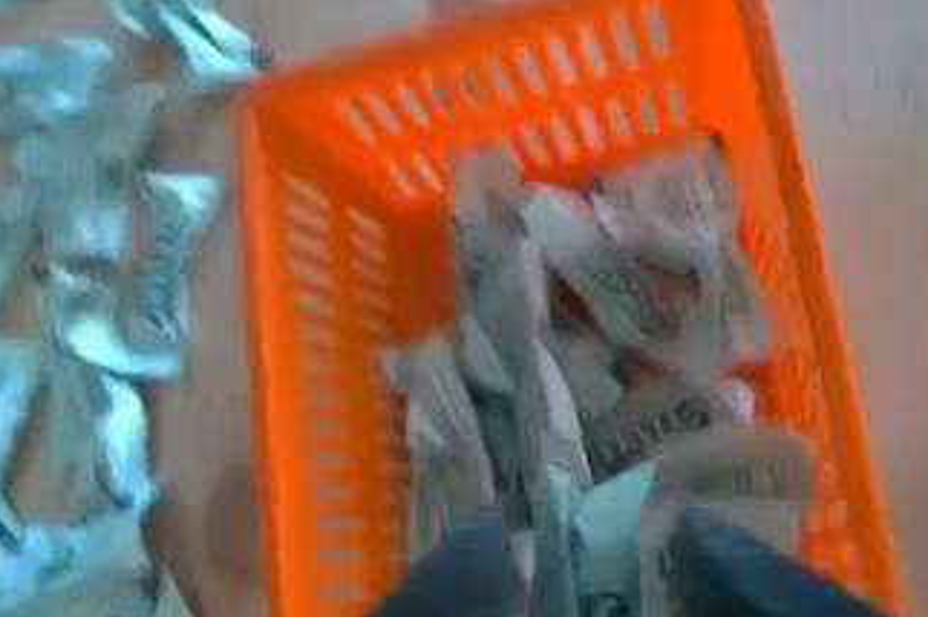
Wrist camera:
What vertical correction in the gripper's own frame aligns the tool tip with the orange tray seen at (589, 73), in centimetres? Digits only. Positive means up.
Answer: 4.6
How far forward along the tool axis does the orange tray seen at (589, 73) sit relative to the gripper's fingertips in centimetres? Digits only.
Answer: 12.4
